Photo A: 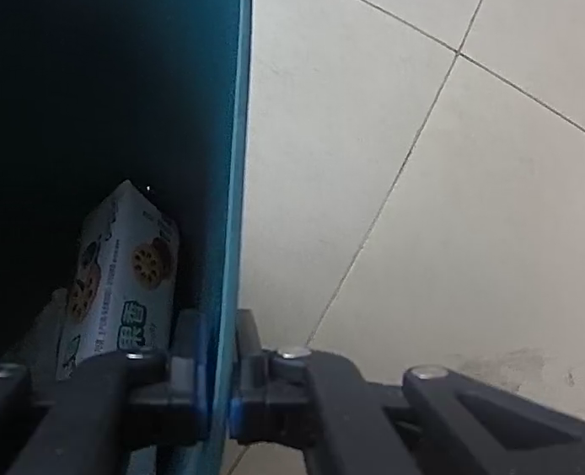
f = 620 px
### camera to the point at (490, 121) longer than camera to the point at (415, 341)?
yep

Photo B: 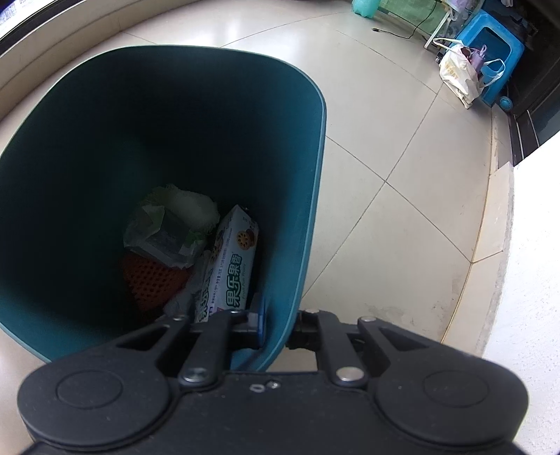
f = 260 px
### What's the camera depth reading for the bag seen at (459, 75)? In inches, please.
27.2

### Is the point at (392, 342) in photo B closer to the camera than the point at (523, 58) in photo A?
yep

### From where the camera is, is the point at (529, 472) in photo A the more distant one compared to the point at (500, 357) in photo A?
nope

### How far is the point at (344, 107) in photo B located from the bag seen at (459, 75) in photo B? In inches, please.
25.9

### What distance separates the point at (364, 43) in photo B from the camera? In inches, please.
29.9

